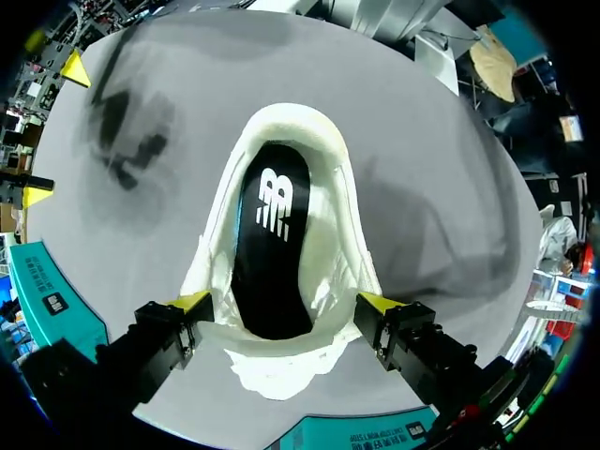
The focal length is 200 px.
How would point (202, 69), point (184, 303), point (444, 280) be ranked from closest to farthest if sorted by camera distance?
point (184, 303) < point (202, 69) < point (444, 280)

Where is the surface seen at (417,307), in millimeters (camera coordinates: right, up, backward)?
(55, -36, -68)

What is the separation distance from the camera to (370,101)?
0.196 m

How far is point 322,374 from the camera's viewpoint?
0.218m

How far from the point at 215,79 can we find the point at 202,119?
6.2cm

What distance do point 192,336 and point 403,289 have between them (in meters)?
0.235

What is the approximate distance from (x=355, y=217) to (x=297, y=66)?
0.210m

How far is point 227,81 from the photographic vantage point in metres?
0.189

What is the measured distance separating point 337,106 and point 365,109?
0.112 ft

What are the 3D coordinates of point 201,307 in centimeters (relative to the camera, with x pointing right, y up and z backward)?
(-4.5, -4.1, -8.3)

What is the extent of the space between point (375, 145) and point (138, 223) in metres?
0.305

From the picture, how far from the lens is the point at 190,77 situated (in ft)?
0.611

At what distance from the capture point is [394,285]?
21.2cm

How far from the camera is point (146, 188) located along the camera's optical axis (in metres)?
0.195

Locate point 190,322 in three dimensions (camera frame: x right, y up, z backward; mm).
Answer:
(-44, -42, -70)

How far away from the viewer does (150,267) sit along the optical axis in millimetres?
202

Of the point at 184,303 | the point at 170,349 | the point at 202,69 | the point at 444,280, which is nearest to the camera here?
the point at 170,349

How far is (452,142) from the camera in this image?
202 mm

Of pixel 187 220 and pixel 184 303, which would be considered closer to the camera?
pixel 184 303

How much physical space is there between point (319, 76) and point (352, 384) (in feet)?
1.428

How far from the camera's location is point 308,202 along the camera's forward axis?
162 mm

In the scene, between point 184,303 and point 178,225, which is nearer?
point 184,303
